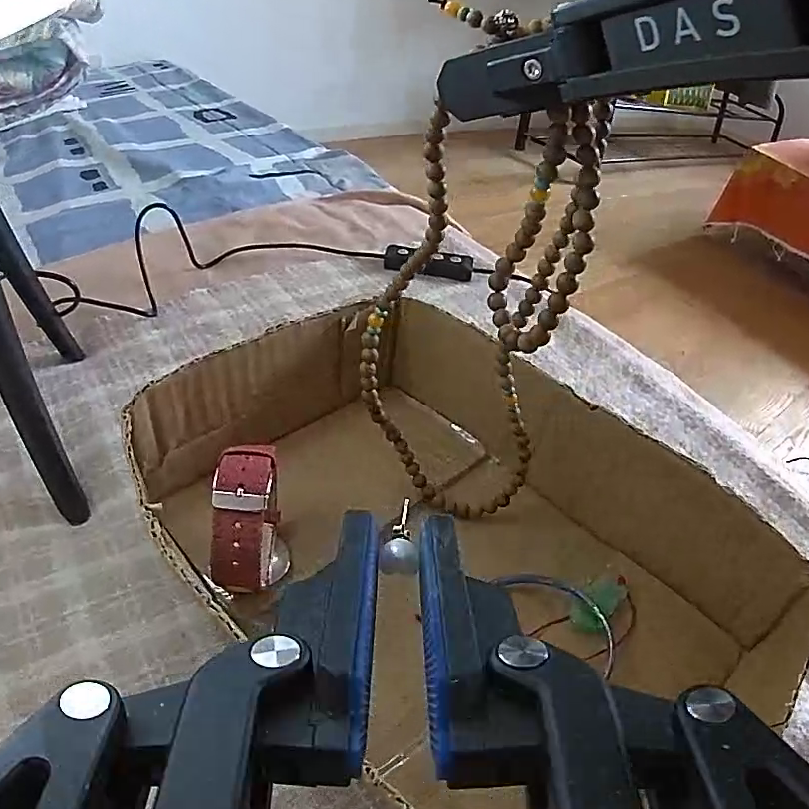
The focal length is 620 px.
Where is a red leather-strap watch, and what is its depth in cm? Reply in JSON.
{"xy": [250, 558], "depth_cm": 20.2}
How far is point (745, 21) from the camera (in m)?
0.06
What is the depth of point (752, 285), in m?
1.33
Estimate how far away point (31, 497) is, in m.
0.27
